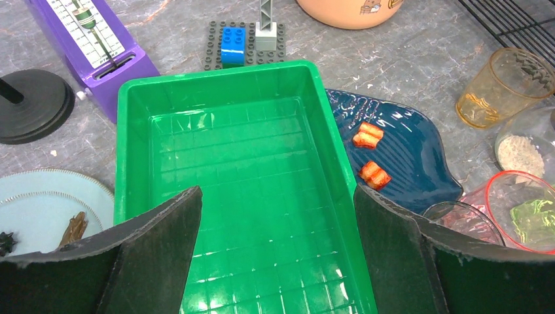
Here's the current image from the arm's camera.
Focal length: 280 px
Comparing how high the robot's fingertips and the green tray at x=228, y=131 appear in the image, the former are lower.
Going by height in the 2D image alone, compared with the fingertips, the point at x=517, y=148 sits higher.
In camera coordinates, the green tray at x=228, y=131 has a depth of 38.6 centimeters.
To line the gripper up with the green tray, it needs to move 7.1 centimeters to the left.
